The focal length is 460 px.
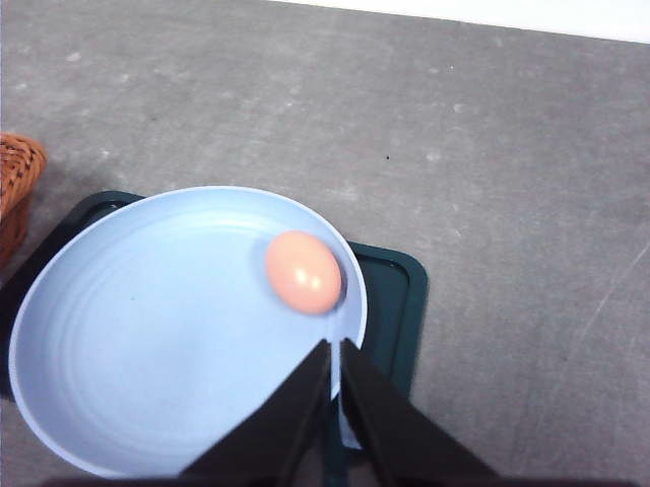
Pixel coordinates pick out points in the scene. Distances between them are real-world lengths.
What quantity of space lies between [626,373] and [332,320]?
180 millimetres

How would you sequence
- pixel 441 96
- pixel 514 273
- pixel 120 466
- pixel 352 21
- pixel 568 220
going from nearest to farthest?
pixel 120 466, pixel 514 273, pixel 568 220, pixel 441 96, pixel 352 21

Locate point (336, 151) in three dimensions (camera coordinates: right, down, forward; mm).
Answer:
(3, -81, 411)

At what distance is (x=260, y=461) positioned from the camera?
0.225ft

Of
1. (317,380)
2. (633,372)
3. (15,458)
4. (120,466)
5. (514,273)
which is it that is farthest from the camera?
(514,273)

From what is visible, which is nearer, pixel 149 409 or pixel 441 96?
pixel 149 409

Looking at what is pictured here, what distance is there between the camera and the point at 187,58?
0.51 m

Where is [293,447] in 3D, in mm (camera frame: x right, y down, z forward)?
(-6, 32, 72)

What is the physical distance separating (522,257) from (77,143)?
15.17 inches

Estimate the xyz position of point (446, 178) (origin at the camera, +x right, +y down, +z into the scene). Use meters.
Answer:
(0.096, -0.055, 0.391)

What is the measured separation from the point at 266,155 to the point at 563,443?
0.999 feet

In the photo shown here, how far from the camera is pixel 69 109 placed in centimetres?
44.5

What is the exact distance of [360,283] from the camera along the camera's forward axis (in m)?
0.28

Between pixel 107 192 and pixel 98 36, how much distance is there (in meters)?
0.29

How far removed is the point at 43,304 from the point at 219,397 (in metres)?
0.12

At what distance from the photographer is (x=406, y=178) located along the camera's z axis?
0.39 m

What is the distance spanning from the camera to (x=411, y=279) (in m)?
0.31

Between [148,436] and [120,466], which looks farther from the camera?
[148,436]

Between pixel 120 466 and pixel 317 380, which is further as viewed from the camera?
pixel 120 466

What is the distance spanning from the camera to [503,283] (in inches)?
12.59

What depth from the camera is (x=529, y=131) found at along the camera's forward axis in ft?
1.43

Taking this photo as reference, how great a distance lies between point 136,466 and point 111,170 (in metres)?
0.25

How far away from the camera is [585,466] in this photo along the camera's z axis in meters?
0.24
